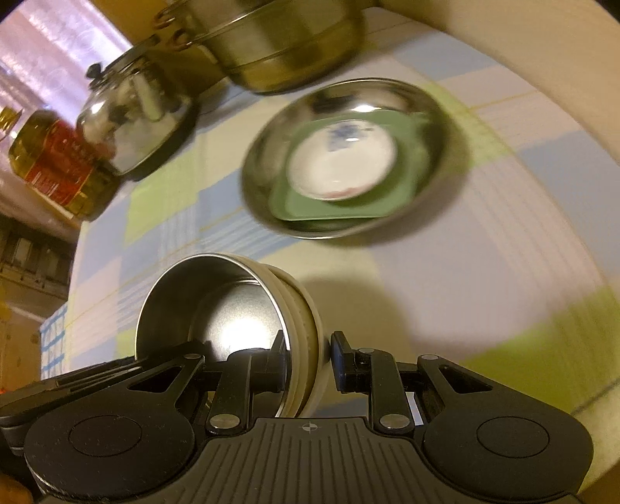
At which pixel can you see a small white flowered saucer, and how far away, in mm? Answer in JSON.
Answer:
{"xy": [340, 163], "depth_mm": 283}

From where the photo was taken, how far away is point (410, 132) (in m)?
0.250

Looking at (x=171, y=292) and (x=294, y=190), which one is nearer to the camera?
(x=171, y=292)

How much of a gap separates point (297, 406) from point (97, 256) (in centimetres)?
53.6

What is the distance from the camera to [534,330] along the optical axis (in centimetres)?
16.1

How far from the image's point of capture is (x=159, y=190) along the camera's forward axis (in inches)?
17.28

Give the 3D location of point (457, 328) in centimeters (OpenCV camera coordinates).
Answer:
(10.7, 4.3, 18.8)

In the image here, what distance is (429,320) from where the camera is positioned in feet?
0.655

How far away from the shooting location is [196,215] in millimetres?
362

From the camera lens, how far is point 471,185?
0.224 meters

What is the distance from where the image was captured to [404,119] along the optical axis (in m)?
0.256

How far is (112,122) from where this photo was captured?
1.231ft

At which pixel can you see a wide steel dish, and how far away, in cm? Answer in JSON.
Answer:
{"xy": [441, 128], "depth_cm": 21.7}

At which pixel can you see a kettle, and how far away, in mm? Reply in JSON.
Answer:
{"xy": [131, 116], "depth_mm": 381}

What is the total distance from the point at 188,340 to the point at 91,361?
1.105ft

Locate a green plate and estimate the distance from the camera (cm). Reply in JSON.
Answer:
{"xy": [391, 194], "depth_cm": 24.1}

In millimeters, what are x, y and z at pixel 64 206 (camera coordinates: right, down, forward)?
(-538, -137, 458)

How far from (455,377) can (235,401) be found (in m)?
0.065

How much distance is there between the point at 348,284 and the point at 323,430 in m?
0.186

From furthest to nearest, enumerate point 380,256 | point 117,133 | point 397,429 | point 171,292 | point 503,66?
1. point 117,133
2. point 503,66
3. point 380,256
4. point 171,292
5. point 397,429

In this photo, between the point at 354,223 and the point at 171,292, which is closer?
the point at 171,292

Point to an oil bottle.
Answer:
(58, 167)
